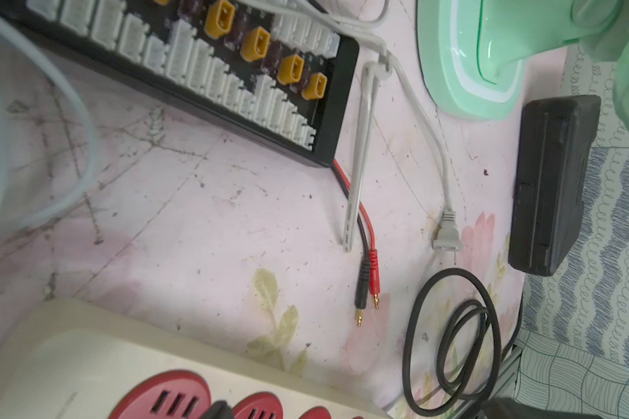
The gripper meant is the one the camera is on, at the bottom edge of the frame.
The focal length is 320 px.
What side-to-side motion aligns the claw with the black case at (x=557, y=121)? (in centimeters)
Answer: Roughly 24.8 centimeters right.
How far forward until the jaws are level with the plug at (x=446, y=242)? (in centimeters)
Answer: 20.8 centimeters more.
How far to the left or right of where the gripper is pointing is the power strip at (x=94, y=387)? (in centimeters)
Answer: Roughly 8.9 centimeters left.
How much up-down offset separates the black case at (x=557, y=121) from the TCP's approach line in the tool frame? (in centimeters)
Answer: Go 2.6 centimeters up.
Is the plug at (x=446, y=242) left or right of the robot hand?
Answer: Right, no doubt.
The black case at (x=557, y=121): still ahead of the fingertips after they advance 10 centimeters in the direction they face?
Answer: yep
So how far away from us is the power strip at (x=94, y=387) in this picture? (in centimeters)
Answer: Looks like 10.6 centimeters.
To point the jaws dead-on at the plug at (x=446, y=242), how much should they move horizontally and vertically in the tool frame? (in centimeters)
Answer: Move the gripper 8.0 centimeters right and 5.5 centimeters down.
